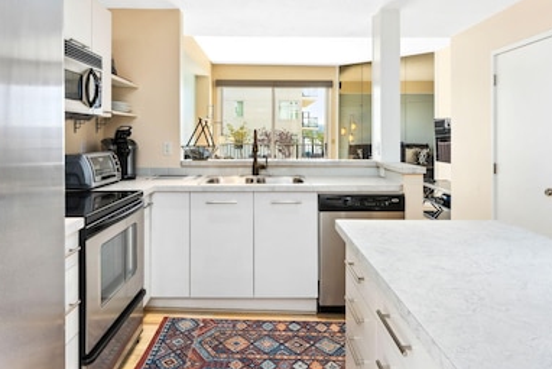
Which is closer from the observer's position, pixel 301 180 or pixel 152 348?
pixel 152 348

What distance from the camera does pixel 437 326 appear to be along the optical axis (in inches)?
33.2

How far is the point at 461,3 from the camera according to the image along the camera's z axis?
3.15 meters

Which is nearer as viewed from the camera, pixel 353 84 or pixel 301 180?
pixel 301 180

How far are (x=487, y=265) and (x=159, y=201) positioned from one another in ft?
7.02

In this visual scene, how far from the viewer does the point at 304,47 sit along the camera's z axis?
562cm

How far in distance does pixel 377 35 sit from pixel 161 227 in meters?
2.43

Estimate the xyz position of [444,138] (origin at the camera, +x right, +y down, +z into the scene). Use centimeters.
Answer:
(215, -62, 502)

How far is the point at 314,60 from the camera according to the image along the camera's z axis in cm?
665

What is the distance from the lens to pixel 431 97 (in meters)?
6.30

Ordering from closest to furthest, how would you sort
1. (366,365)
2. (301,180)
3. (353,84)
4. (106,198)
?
(366,365) → (106,198) → (301,180) → (353,84)

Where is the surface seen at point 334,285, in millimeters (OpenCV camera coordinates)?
(404, 691, 2858)

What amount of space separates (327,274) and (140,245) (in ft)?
4.25

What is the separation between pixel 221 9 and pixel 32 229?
268cm

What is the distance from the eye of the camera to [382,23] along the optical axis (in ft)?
10.6

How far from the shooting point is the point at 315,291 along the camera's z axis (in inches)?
112

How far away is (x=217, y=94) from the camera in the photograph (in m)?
7.21

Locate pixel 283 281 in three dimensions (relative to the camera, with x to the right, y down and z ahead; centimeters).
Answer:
(5, 66, 284)

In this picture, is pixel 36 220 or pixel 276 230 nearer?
pixel 36 220

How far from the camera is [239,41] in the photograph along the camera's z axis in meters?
5.16

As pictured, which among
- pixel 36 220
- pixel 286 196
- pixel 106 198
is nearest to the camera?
pixel 36 220

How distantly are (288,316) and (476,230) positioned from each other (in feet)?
5.40

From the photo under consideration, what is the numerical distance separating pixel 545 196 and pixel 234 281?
2.44 m
